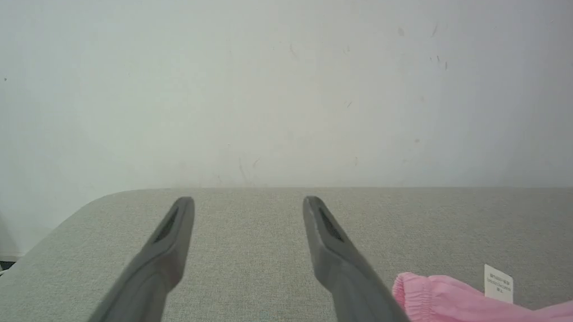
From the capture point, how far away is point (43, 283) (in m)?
0.280

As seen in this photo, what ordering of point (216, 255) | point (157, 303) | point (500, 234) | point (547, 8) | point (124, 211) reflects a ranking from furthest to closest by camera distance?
point (547, 8) → point (124, 211) → point (500, 234) → point (216, 255) → point (157, 303)

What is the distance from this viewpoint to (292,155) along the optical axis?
649 millimetres

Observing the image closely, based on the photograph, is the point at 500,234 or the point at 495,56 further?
the point at 495,56

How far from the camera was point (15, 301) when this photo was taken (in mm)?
257

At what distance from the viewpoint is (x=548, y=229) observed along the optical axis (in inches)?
14.44

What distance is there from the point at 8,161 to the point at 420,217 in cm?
95.7

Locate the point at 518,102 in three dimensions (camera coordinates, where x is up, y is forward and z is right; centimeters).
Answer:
(12.0, 61.0, 47.7)

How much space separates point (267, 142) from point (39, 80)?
0.535m

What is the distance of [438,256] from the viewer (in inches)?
12.34

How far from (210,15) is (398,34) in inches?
14.12

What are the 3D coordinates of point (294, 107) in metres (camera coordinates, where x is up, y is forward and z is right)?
(0.114, 0.609, 0.016)

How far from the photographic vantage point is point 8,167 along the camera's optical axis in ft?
2.135

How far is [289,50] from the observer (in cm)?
56.6

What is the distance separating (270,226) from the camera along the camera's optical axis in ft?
1.220

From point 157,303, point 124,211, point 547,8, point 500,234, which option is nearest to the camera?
point 157,303

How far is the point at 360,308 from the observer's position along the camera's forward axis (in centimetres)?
6.4

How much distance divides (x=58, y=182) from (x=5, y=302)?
20.28 inches

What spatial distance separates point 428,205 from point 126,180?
66.7 centimetres

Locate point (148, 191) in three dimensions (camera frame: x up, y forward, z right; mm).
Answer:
(-59, 507, -265)

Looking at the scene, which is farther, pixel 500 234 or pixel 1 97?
pixel 1 97

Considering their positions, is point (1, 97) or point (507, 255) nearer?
point (507, 255)

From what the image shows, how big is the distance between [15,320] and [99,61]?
1.691ft
